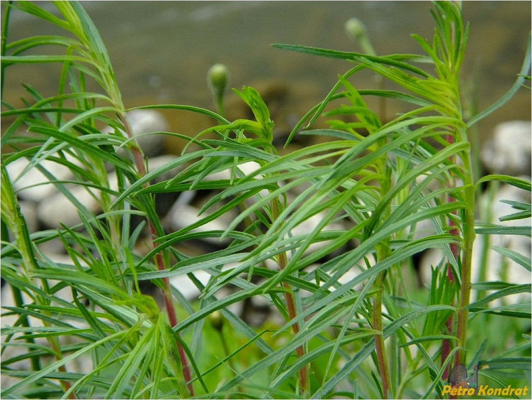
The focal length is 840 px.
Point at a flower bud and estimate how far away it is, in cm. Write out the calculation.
Pixel: (217, 78)
Opposite edges: (217, 96), (218, 64)
Span in the image = √((218 - 217)² + (96 - 64)²) = 32 px
Physical span ≈ 1.8 cm
Depth = focal length · physical span / span in the image = 840 · 1.8 / 32 = 47.2 cm
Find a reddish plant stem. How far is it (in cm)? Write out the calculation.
Pixel: (162, 267)
Opposite edges: (123, 115), (191, 395)
Span in the image = √((191 - 123)² + (395 - 115)²) = 288 px
Physical span ≈ 13.0 cm
Depth = focal length · physical span / span in the image = 840 · 13.0 / 288 = 37.9 cm
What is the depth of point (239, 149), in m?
0.313
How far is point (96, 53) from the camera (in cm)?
37.8
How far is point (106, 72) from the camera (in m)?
0.377
